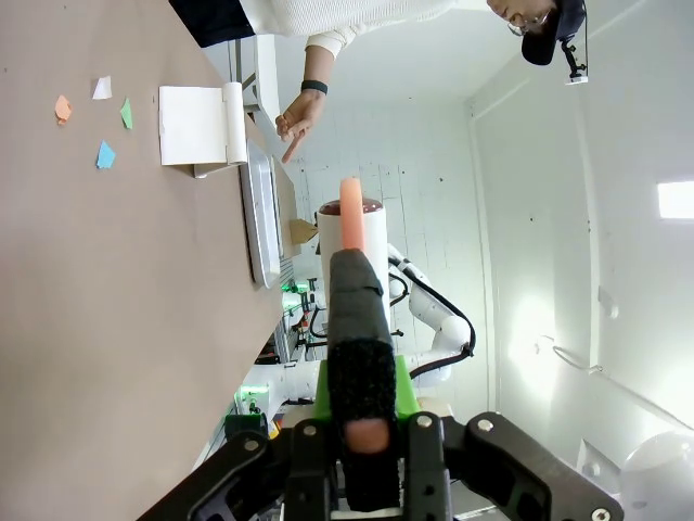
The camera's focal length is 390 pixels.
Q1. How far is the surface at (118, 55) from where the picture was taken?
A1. That's 0.293 meters.

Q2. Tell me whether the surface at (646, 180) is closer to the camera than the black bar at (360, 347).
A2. No.

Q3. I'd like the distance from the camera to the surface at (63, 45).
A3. About 0.202 meters from the camera.

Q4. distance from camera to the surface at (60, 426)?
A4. Maybe 0.197 meters.

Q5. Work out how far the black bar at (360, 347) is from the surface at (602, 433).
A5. Best guess: 2.874 meters.

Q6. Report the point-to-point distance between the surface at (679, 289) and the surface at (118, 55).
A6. Roughly 2.277 meters.

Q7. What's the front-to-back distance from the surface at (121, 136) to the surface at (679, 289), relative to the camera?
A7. It's 1.205 meters farther away.

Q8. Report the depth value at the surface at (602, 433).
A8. Somewhere near 2.178 meters.

